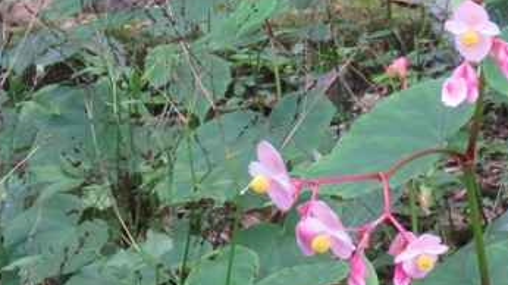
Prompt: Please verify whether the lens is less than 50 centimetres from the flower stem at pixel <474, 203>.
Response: Nope

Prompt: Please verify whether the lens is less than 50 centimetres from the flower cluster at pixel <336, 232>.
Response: Nope

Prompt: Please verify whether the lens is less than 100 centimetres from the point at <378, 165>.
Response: Yep

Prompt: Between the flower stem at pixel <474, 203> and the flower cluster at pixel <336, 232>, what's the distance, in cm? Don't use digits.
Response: Seven centimetres

